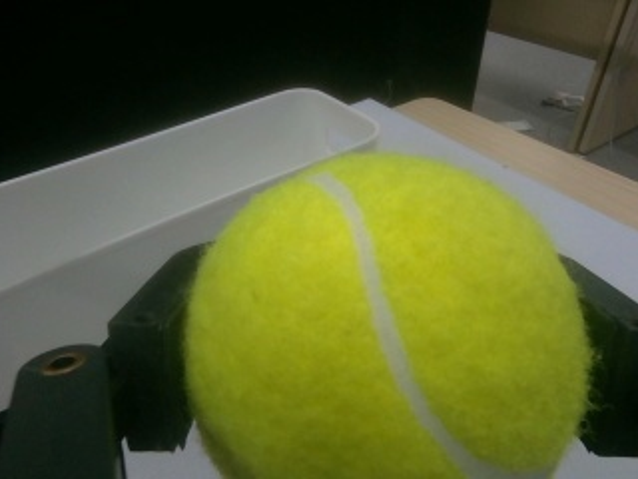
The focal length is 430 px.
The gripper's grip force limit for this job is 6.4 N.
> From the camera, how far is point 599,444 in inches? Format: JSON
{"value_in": 2.8}
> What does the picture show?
A gripper's dark fingers are around a tennis ball, with a white bin on the table behind it.
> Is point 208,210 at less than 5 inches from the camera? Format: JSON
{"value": false}
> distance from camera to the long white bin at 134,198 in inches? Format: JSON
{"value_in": 11.0}
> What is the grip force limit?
The grip force limit is 6.4 N.
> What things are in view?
tennis ball, white bin, gripper fingers, table
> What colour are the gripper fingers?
black
